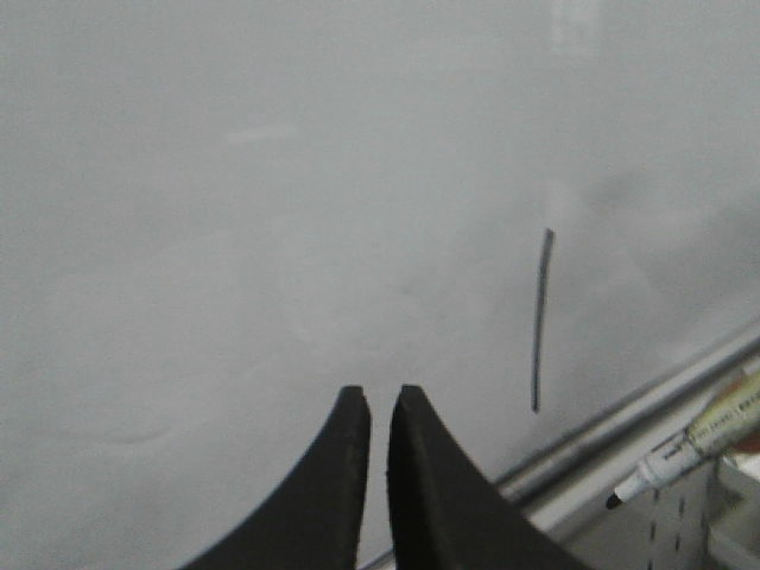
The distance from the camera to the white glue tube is 22.5 cm.
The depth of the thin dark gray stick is 28.3 cm.
